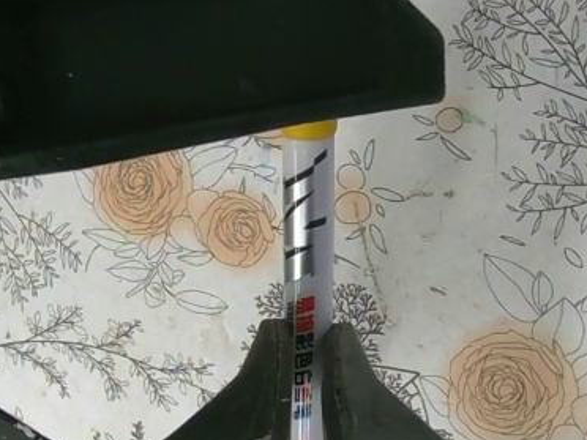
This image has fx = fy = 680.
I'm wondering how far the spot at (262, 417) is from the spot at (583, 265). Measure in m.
0.149 m
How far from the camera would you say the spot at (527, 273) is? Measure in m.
0.211 m
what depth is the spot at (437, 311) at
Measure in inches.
8.7 in
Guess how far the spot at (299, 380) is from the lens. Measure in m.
0.117 m
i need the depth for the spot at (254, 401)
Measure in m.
0.096 m
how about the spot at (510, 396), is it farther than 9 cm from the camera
yes
